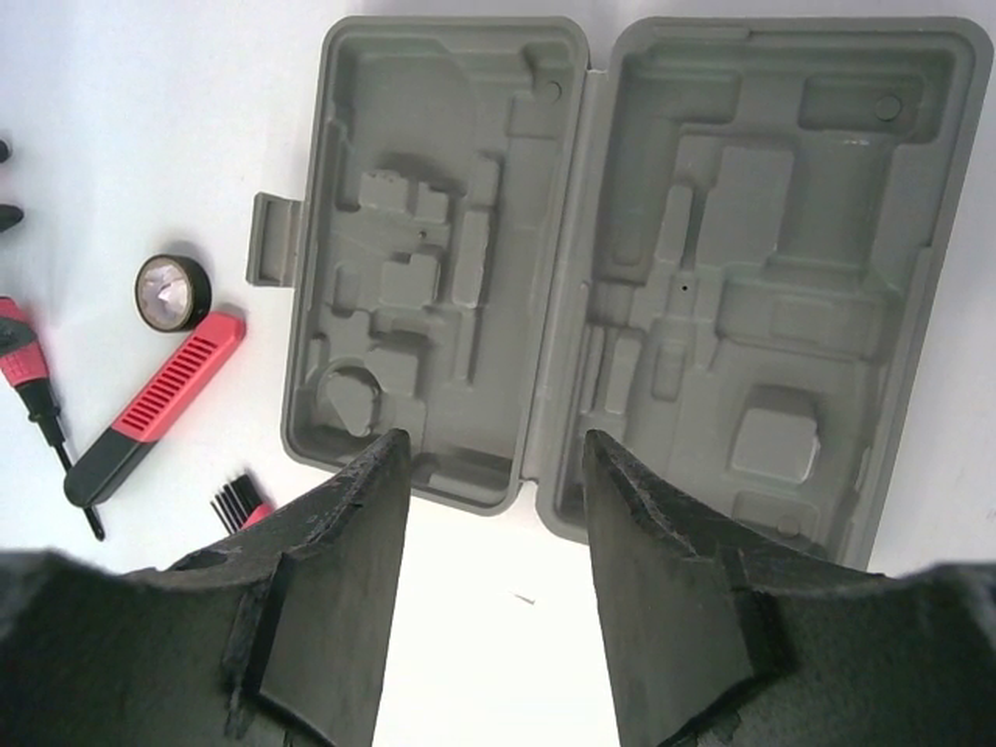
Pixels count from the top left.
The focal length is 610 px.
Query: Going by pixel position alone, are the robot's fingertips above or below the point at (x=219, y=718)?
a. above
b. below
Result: a
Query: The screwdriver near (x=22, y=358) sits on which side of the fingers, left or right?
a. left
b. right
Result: a
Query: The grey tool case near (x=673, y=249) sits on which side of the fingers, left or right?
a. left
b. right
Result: b
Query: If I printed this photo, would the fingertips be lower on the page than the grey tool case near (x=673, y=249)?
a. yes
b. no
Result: a
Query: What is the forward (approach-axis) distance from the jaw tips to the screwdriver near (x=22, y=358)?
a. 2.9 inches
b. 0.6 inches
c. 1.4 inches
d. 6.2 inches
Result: d
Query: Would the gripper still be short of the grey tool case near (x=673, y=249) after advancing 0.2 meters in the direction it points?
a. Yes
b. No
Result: b
